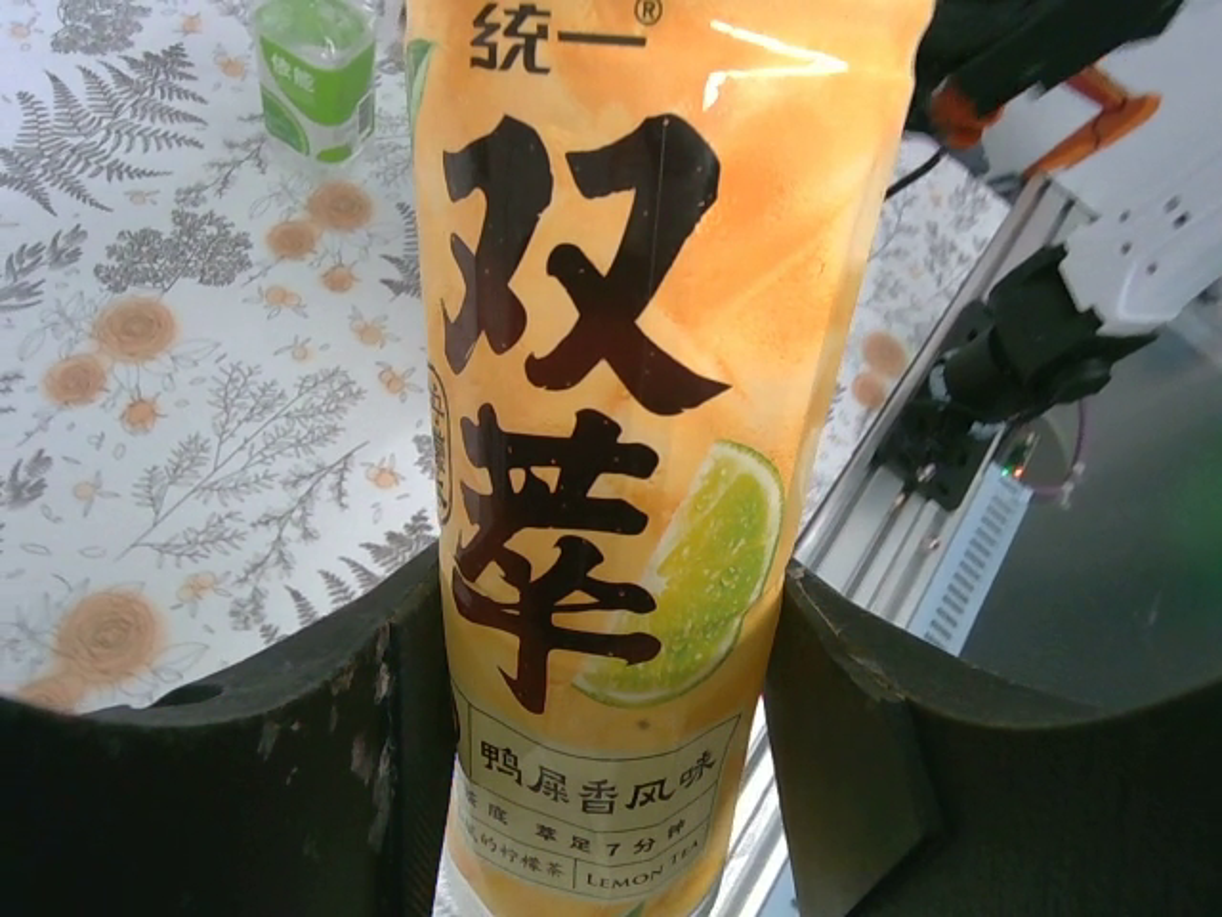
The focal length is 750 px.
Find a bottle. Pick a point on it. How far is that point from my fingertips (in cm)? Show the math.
Where the fingertips would meet: at (610, 554), depth ≈ 14.9 cm
Bottle: at (316, 48), depth ≈ 40.4 cm
Ahead = object depth − fingertip depth = 40.4 − 14.9 = 25.5 cm
Right of the fingertips ≈ -15.8 cm
Down from the fingertips ≈ -24.3 cm
Total distance = √(ahead² + right² + down²) = √(25.5² + (-15.8)² + (-24.3)²) = 38.6 cm
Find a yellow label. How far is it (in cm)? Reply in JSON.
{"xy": [652, 180], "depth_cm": 7.2}
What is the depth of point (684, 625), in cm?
9.6
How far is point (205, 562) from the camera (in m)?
0.39
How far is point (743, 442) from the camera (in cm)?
8.6
